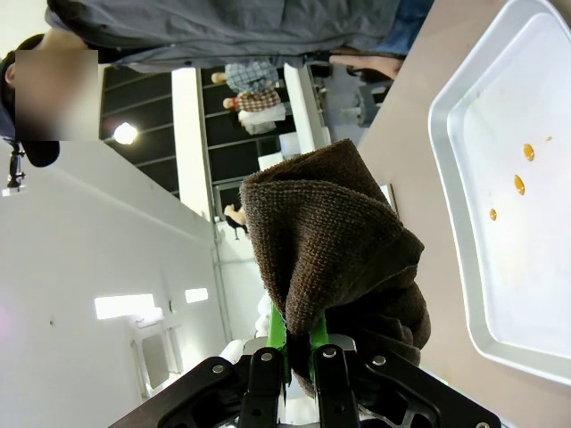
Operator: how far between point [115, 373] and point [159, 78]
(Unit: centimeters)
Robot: My estimate is 562.2 centimeters.
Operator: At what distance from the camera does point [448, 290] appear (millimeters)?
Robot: Estimated at 511 millimeters.
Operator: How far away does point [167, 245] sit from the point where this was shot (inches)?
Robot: Depth: 147.7 inches.
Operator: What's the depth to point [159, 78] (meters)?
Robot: 5.806 meters from the camera.
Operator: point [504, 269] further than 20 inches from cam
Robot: no
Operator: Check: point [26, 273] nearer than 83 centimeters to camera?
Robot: no
